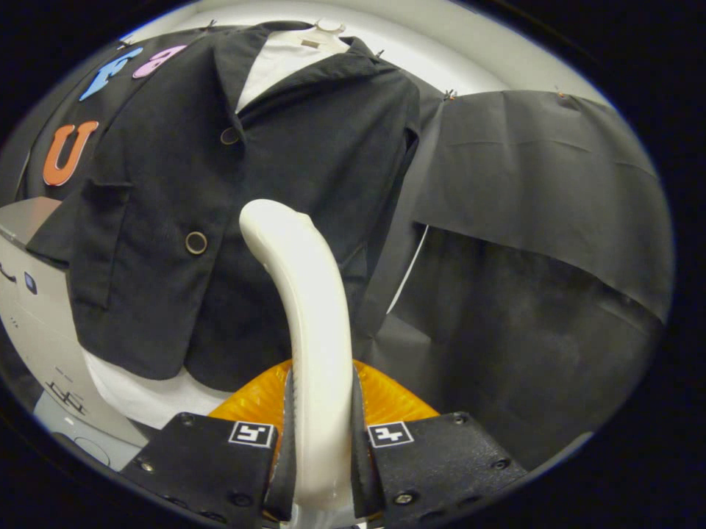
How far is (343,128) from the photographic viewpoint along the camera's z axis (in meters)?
0.22

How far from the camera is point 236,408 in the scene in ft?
0.25

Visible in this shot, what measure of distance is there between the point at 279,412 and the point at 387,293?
807mm

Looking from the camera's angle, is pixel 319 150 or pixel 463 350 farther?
pixel 463 350

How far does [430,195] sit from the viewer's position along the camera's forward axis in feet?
2.43

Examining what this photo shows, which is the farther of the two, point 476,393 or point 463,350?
point 463,350

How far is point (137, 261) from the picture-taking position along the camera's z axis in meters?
0.15

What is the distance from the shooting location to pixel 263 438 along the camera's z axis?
5.4 centimetres

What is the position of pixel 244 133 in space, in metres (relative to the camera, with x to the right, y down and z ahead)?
(-0.099, -0.145, 0.174)

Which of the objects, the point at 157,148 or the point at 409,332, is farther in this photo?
the point at 409,332

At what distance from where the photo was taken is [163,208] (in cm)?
15.4

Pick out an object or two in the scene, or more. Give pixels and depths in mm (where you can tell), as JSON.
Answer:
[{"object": "grey appliance", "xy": [26, 294]}, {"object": "hanging black jacket", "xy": [203, 220], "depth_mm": 172}, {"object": "white steamer handle", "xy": [306, 308], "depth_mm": 116}]

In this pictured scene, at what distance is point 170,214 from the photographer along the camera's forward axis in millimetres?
158

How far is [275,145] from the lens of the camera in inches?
7.53

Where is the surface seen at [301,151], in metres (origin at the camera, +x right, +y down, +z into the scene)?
(-0.047, -0.127, 0.203)

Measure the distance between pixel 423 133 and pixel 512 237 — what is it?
1.909 feet

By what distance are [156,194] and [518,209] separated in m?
0.69

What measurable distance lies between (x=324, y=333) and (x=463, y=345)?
0.64m
